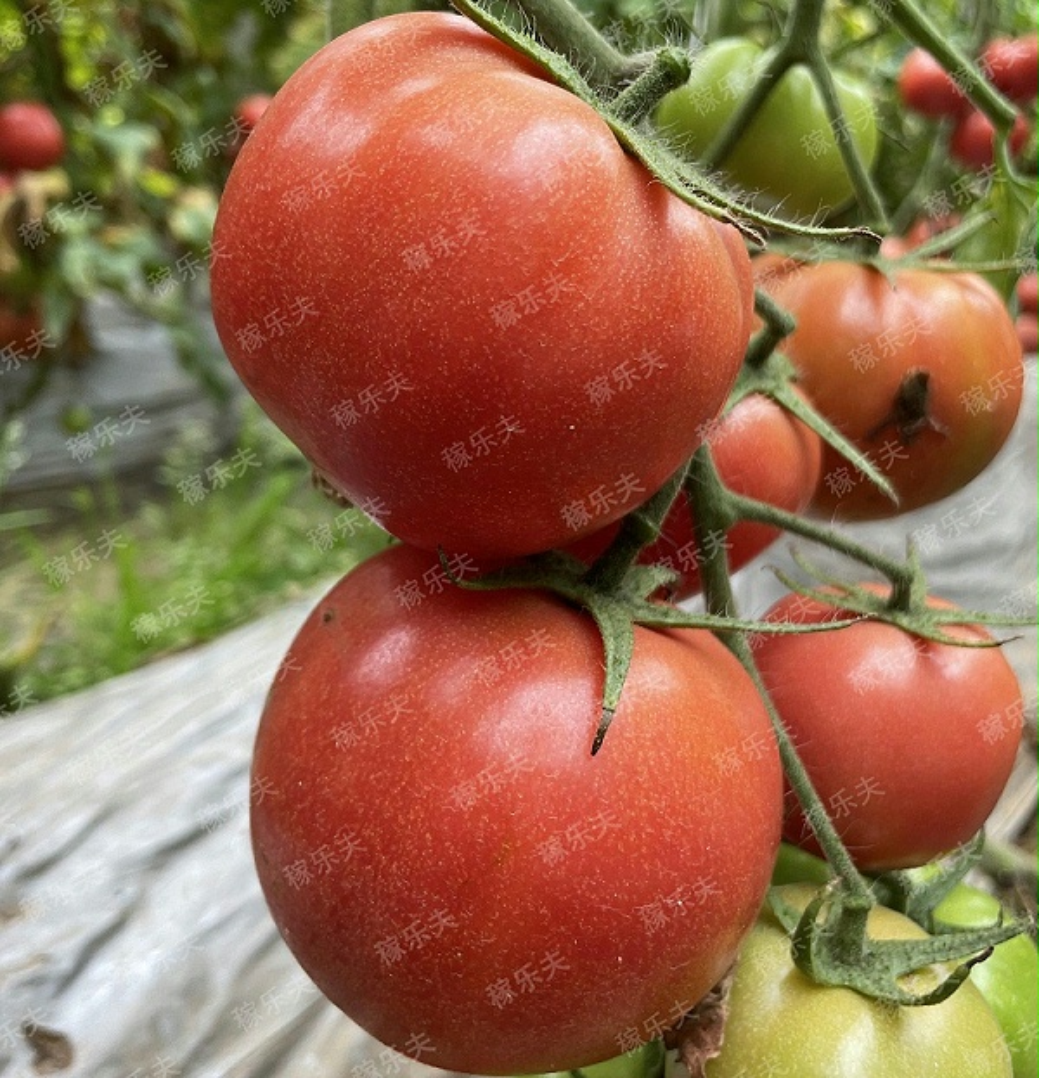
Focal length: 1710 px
(1) Not the pixel distance, the real one: how far is the tomato calyx at (620,592) from the orange-red tomato at (901,376)?
Solution: 11.8 centimeters
(2) Which has the larger distance to the camera, the tomato calyx at (620,592) or the orange-red tomato at (901,376)?
Solution: the orange-red tomato
(3) How far is the ripe red tomato at (468,293) from where the picture was taken?
Solution: 27.5 centimeters
(4) How far away from the viewer does point (38,779) sit?
Solution: 54.6 centimeters
(5) What distance separates point (600,329) from the camera?
Solution: 27.7 centimeters
(6) Estimate how far from the lens point (929,353) is.
Solution: 40.5 centimeters
(7) Tell me how far into the scene point (73,869) sits, measured from the camera.
Solution: 51.2 centimeters
